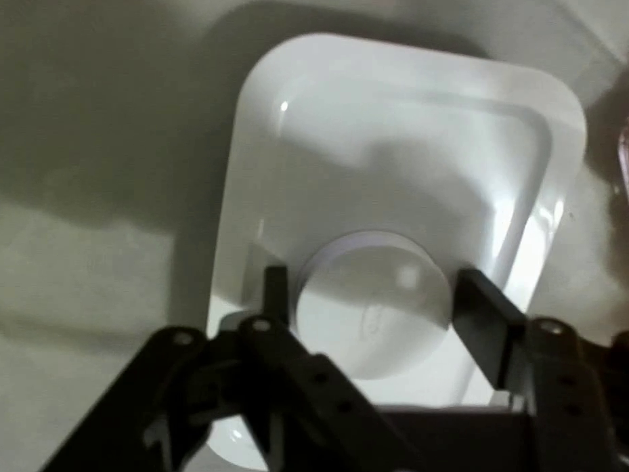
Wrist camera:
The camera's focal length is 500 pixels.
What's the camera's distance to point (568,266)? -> 20.2 centimetres
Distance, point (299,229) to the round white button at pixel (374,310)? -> 3.6 centimetres
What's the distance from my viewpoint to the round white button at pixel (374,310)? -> 16.5 centimetres
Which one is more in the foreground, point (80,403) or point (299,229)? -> point (299,229)
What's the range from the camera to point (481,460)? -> 8.5 centimetres
